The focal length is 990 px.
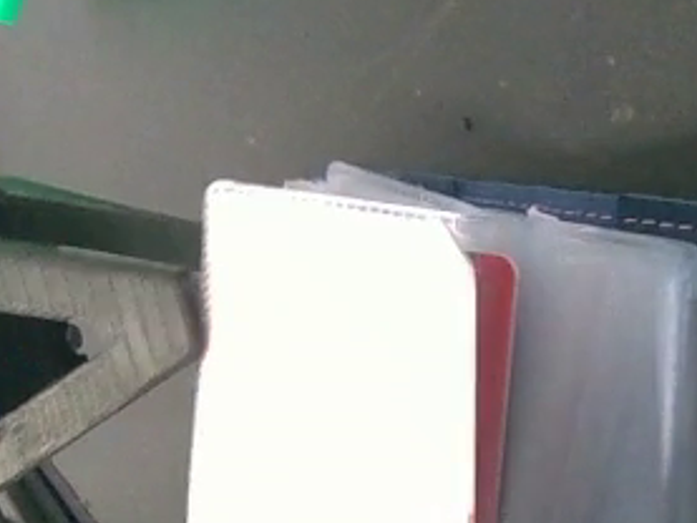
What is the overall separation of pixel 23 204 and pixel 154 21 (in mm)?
129

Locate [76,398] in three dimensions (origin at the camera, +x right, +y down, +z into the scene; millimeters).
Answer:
(-45, 23, 168)

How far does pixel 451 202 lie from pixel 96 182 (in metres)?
0.25

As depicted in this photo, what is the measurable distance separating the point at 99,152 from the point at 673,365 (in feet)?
1.00

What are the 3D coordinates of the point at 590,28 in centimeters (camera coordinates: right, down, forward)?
(3.6, -3.5, 14.4)

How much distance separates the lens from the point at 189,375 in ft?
0.93

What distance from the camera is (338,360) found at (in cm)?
14.2

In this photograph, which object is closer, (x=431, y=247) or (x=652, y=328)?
(x=652, y=328)

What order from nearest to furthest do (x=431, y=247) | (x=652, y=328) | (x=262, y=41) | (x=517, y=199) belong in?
1. (x=652, y=328)
2. (x=431, y=247)
3. (x=517, y=199)
4. (x=262, y=41)

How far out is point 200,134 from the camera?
28.6 centimetres

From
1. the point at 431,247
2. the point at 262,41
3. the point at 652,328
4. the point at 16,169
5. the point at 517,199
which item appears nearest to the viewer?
the point at 652,328

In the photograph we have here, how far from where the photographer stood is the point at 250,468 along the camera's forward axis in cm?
15.7

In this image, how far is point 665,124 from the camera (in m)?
0.13

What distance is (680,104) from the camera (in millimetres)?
128

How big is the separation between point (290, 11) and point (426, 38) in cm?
6.3

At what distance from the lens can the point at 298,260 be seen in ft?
0.49

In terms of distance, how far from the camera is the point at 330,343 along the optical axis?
143 millimetres

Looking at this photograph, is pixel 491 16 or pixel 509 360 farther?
pixel 491 16

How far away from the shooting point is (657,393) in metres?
0.11

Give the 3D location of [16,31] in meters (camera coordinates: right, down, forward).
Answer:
(-0.172, -0.120, 0.529)

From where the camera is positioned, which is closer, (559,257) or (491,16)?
(559,257)

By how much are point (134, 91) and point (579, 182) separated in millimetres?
229

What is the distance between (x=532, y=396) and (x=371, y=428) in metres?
0.03
